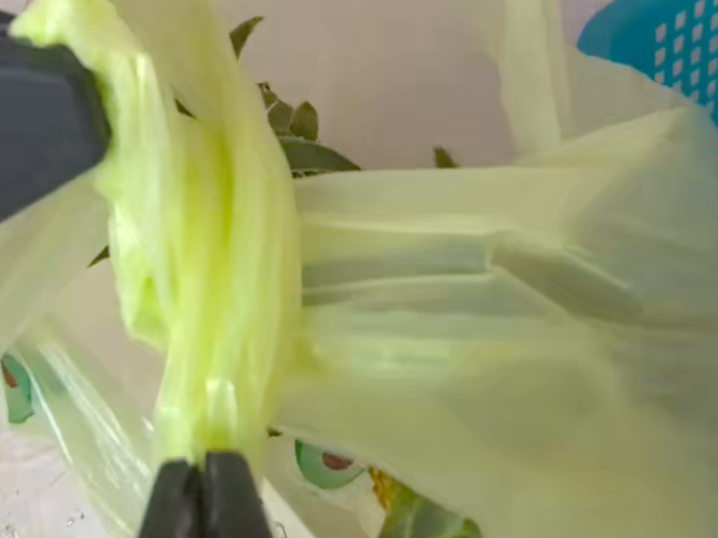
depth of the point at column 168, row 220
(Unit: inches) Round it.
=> I'd estimate 4 in.
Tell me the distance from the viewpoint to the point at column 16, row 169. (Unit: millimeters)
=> Roughly 86 mm from the viewpoint.
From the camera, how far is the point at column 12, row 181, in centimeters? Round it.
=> It's about 9 cm away.
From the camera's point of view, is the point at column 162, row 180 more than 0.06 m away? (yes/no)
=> Yes.
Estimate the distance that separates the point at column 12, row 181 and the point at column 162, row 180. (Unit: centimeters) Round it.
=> My estimate is 2 cm.
